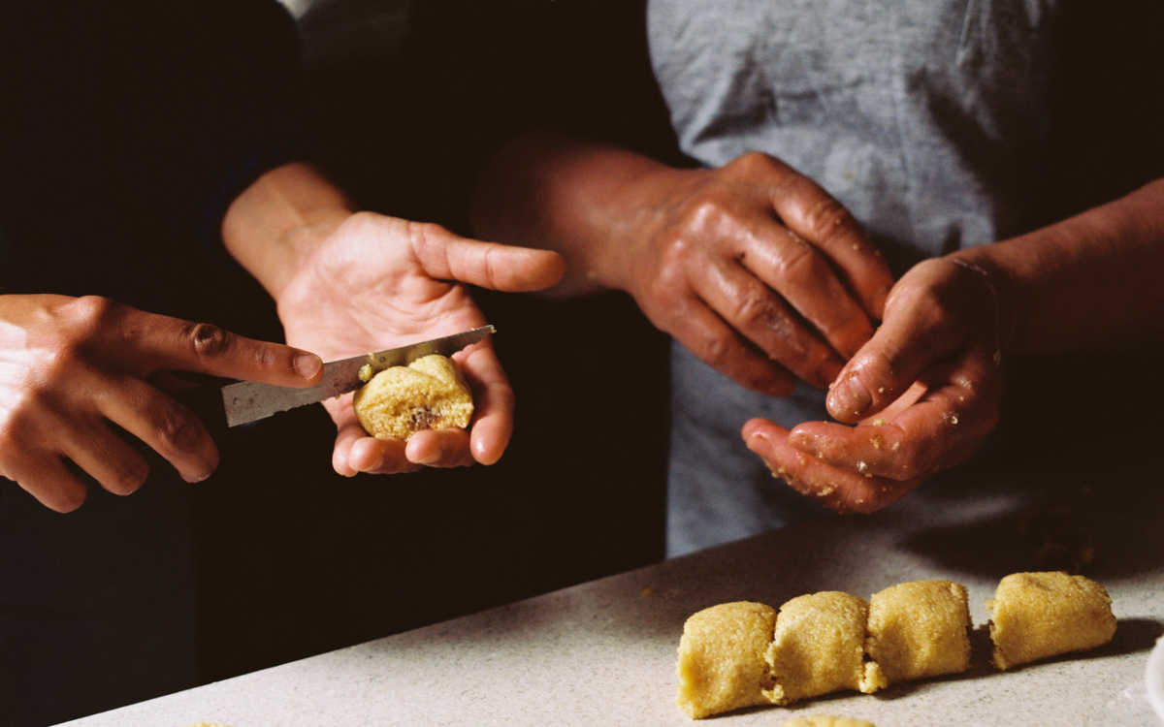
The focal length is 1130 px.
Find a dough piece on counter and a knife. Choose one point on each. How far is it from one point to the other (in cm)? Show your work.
Dough piece on counter: pixel (1048, 616), depth ≈ 42.2 cm
Knife: pixel (327, 386), depth ≈ 44.9 cm
Offset in the image plane ≈ 28.9 cm
Depth offset = 44.9 - 42.2 = 2.7 cm
Straight-line distance = sqrt(offset in the image plane^2 + depth offset^2) = sqrt(28.9^2 + 2.7^2) = 29.0 cm
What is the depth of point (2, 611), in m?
0.528
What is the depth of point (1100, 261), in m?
0.529
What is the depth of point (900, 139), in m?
0.570
